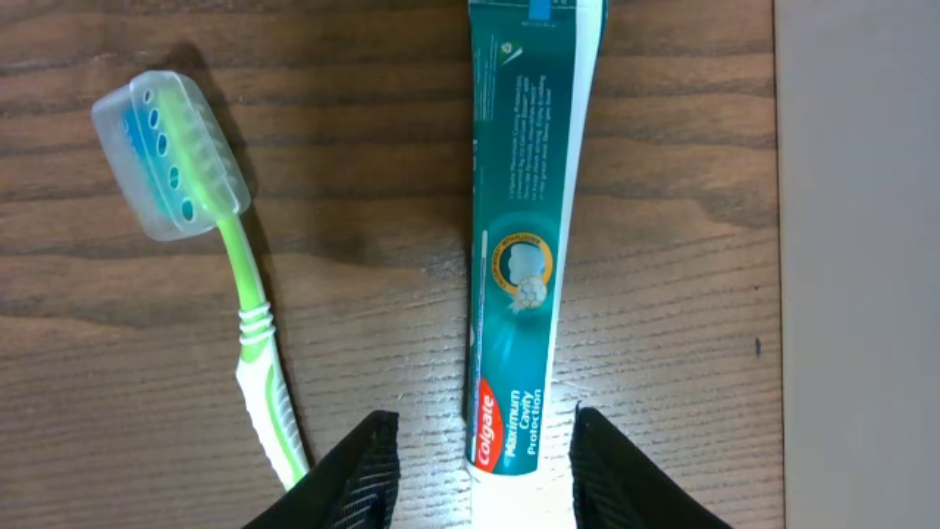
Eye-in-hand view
How far does the toothbrush sit to either side of the jaws (centimeters)? A rough figure will do. Spell it out.
=> seven centimetres to the left
Would you say the end effector should go up or down, in its camera view, to point directly at the toothbrush?
=> up
How far does the arm still need to advance before the fingertips are even with the toothbrush (centimeters)? A rough figure will do. Spell it out.
=> four centimetres
